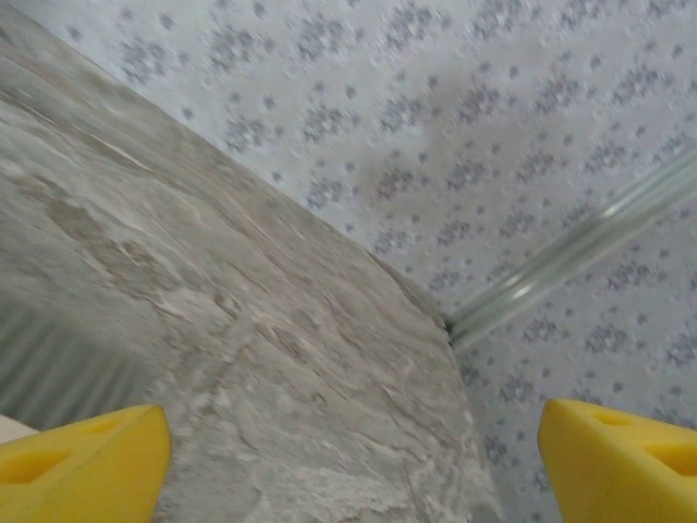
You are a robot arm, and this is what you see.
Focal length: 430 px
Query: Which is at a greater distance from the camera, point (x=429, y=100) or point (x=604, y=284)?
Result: point (x=604, y=284)
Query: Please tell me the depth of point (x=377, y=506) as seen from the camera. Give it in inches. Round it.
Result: about 12 inches
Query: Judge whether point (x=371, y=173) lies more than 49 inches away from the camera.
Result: no
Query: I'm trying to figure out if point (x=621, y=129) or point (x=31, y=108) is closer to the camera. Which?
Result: point (x=31, y=108)
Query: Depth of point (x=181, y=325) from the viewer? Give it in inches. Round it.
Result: about 11 inches
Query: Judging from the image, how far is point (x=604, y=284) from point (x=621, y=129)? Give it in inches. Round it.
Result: about 8 inches
